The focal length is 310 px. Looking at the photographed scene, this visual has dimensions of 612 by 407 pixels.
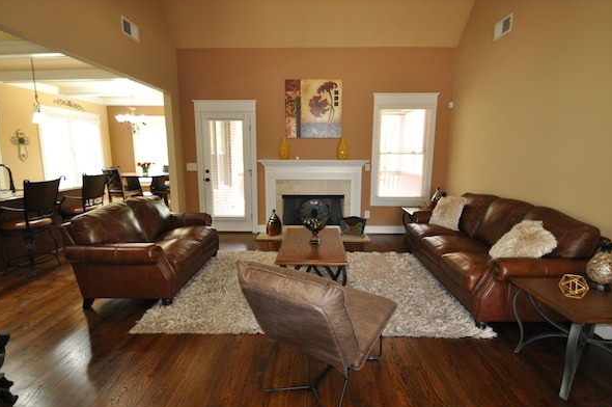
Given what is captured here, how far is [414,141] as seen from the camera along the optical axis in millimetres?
5399

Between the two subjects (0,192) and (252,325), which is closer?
(252,325)

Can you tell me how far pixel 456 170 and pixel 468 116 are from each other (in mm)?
861

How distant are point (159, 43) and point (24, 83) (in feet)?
13.0

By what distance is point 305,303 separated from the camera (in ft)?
4.72

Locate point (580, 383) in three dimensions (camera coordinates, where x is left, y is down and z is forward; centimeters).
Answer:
(-174, 114, 192)

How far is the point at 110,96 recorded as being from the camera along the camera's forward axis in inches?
316

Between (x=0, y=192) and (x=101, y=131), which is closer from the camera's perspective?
(x=0, y=192)

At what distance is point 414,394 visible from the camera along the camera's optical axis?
186 cm

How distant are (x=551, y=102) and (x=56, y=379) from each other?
4.72 meters

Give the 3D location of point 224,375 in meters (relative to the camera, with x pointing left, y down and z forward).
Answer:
(0.54, 1.14, 2.03)

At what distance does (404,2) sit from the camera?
4.56 metres

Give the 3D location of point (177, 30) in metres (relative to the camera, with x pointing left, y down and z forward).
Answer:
(2.01, -2.71, 4.97)

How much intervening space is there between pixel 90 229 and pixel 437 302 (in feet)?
10.8

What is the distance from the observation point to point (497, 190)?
3975mm

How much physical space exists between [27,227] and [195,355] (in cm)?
294

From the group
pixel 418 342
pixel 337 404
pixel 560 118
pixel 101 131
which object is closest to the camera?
pixel 337 404

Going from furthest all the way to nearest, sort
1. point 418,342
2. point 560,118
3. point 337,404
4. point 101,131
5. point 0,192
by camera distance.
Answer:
1. point 101,131
2. point 0,192
3. point 560,118
4. point 418,342
5. point 337,404

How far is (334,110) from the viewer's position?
527cm

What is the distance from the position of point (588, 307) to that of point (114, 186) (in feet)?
25.9

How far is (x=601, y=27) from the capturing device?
2539mm

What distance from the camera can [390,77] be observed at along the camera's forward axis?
520cm

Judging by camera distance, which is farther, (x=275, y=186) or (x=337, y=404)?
(x=275, y=186)
